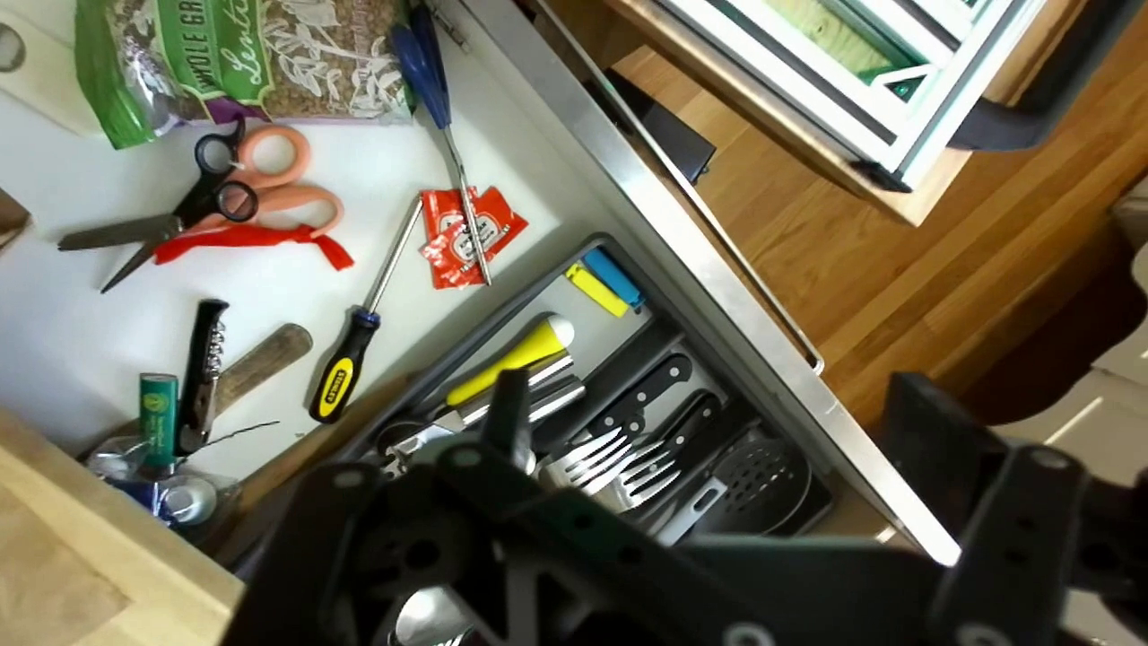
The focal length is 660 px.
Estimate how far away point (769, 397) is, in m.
0.492
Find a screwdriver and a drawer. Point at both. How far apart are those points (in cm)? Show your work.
Screwdriver: pixel (344, 366), depth ≈ 50.5 cm
Drawer: pixel (117, 337), depth ≈ 49.8 cm
Gap across the image ≈ 17.1 cm
Depth gap = 50.5 − 49.8 = 0.7 cm
Distance = √(gap across the image² + depth gap²) = √(17.1² + 0.7²) = 17.1 cm
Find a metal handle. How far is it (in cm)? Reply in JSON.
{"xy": [1002, 126], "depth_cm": 51.7}
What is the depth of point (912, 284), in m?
1.459
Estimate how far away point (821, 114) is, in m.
0.459
